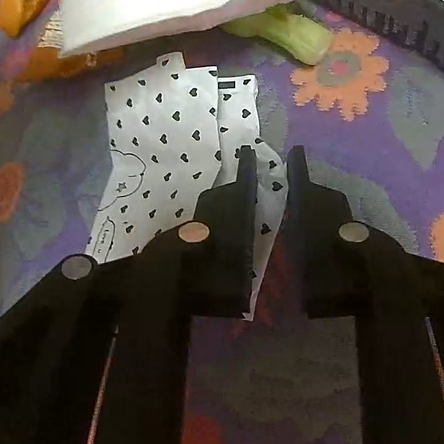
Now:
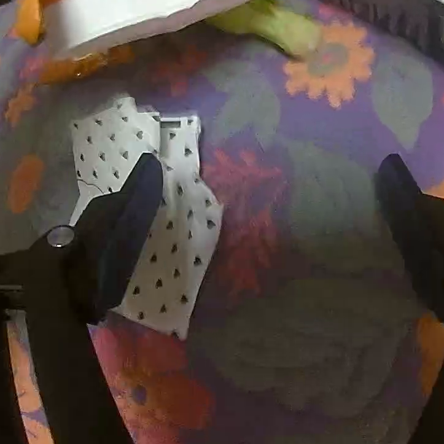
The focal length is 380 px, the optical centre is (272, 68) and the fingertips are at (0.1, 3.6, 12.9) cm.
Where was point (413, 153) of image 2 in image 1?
[431, 172]
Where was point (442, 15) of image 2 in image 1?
out of view
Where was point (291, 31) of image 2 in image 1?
[304, 37]
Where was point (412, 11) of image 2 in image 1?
[436, 25]
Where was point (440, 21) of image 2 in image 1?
out of view
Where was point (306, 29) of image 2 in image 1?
[321, 36]
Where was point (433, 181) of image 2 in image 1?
out of view
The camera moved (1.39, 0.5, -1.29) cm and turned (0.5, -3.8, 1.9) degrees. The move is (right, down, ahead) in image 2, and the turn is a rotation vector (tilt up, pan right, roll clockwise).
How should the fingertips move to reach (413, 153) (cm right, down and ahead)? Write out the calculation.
In image 1: (431, 172)
Lens distortion: too large to triangulate
Depth by eye ≈ 13.2 cm
Right of the camera ≈ 5.3 cm
Down from the camera ≈ 3.1 cm
From the fingertips = (right, down, depth) − fingertips = (5.3, 3.1, 13.2) − (0.1, 3.6, 12.9) = (5.2, -0.5, 0.3) cm
Between the fingers? no
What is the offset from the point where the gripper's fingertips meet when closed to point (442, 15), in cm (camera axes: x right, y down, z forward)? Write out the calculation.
In image 1: out of view, so can't triangulate
Depth by eye ≈ 12.7 cm
Right of the camera ≈ 6.2 cm
Down from the camera ≈ -1.9 cm
From the fingertips = (right, down, depth) − fingertips = (6.2, -1.9, 12.7) − (0.1, 3.6, 12.9) = (6.1, -5.5, -0.2) cm
Between the fingers? no
